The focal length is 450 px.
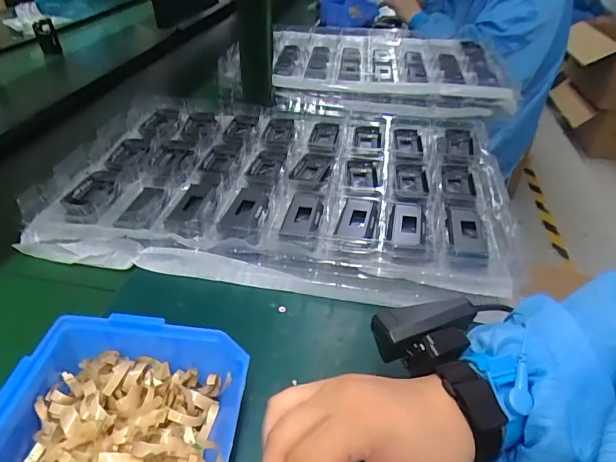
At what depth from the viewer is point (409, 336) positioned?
302 mm

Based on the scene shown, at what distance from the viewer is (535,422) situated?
267 mm

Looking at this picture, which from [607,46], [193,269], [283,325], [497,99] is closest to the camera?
[283,325]

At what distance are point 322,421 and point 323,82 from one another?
599 mm

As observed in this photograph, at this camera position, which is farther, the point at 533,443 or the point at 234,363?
the point at 234,363

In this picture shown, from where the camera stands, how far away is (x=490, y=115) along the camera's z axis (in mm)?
736

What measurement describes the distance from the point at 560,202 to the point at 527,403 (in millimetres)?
1675

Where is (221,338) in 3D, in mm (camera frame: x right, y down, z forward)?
(-59, 74, 311)

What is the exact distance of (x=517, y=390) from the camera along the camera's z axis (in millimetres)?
278

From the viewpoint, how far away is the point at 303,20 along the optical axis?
1.569m

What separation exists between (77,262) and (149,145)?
188mm

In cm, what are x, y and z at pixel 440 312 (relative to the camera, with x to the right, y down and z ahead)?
(9.2, 5.7, 31.6)

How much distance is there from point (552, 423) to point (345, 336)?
0.574 feet

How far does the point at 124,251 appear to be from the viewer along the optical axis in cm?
45.8

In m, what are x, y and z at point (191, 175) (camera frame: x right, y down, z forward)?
(-0.134, -0.064, 0.523)

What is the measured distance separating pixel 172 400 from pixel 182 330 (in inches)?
1.78

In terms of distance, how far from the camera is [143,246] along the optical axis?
45.3 cm

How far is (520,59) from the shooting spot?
0.914 meters

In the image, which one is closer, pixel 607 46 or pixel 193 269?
pixel 193 269

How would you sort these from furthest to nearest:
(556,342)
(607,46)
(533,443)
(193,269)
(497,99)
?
1. (607,46)
2. (497,99)
3. (193,269)
4. (556,342)
5. (533,443)

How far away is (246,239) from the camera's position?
1.449 ft

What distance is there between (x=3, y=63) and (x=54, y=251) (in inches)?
41.32
